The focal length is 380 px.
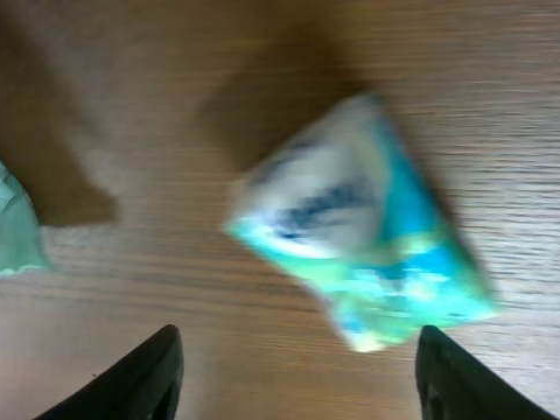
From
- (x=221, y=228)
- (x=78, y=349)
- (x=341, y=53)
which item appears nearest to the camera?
(x=341, y=53)

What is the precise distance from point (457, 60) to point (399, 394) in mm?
165

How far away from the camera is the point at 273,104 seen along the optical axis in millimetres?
119

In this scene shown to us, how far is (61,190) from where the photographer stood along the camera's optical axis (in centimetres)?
15.6

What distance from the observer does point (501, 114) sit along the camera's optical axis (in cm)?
10.7

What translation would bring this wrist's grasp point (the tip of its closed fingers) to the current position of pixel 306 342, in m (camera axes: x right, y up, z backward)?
(0.010, -0.029, -0.087)

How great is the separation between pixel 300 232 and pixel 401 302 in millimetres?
40

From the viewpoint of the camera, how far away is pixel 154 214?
15.4 centimetres

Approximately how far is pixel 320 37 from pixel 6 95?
4.41 inches

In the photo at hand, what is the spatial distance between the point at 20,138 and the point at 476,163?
16.3 cm

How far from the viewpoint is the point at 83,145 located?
141mm

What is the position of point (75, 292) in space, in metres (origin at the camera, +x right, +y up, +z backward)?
(-0.103, -0.041, -0.193)

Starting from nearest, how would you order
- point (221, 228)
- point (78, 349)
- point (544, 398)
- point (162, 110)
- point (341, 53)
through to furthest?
point (341, 53)
point (162, 110)
point (221, 228)
point (544, 398)
point (78, 349)

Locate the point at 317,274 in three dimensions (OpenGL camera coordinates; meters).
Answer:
(0.012, -0.020, -0.115)

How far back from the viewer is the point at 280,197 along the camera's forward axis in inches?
4.15

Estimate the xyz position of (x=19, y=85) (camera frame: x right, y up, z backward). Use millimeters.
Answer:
(-90, 43, -132)

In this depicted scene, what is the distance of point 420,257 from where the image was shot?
10.8 centimetres

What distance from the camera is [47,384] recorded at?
259 millimetres

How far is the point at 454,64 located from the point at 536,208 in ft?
0.19

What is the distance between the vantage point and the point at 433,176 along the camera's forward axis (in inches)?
4.80

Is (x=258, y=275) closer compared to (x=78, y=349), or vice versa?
(x=258, y=275)

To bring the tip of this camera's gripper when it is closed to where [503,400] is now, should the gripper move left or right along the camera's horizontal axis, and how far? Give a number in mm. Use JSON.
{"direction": "right", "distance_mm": 33}

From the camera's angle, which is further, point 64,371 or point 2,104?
point 64,371

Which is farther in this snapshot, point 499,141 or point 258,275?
point 258,275

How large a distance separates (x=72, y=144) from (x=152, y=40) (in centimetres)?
5.4

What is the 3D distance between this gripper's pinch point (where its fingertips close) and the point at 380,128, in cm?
6.4

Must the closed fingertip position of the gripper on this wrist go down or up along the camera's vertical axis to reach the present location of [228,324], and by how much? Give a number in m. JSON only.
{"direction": "down", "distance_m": 0.021}
